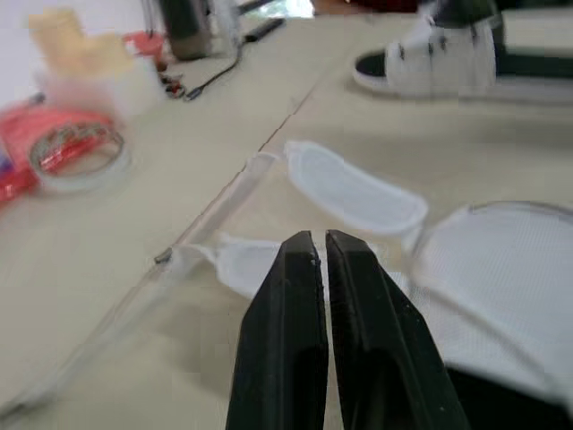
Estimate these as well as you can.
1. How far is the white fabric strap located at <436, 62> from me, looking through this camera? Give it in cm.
36.0
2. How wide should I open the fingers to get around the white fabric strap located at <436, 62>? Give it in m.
0.066
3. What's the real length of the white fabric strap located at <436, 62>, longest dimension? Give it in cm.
10.5
